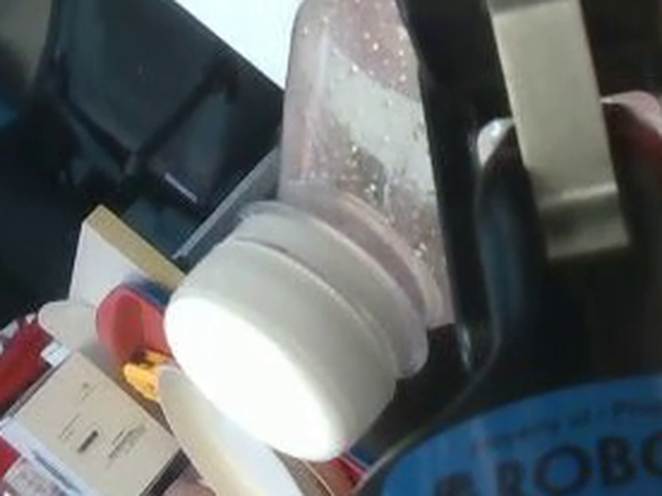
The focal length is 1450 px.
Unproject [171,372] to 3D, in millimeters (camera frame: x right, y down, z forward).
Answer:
(-143, 112, 1329)

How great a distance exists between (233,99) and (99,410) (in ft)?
1.150

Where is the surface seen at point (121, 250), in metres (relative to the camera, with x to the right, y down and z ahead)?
(-0.186, 0.002, 1.299)

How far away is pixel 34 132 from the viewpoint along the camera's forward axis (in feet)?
9.735

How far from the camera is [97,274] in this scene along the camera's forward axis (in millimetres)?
1398

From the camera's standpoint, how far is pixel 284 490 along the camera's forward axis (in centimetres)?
136.2

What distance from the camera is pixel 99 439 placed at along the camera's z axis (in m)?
1.460

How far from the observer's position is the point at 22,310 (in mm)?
3224

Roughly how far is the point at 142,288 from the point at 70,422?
228mm

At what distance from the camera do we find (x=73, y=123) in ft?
10.021

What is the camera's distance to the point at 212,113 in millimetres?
1599

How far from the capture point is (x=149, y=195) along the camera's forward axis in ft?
6.887

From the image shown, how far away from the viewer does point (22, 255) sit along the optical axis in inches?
116.94

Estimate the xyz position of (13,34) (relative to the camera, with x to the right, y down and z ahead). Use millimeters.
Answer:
(-475, -320, 2183)
